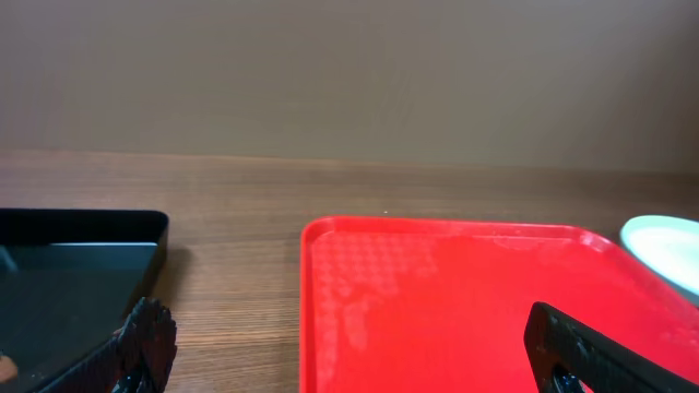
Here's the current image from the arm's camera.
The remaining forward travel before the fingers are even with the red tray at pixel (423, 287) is 21.7 cm.
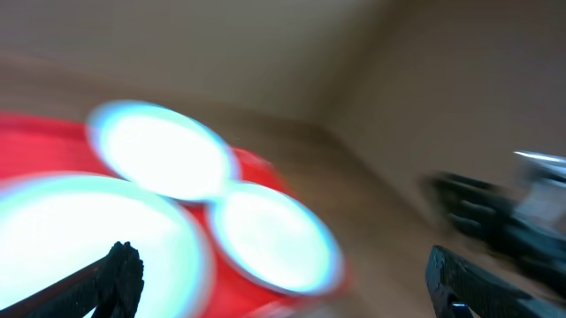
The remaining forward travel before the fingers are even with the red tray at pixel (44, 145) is 22.3 cm.
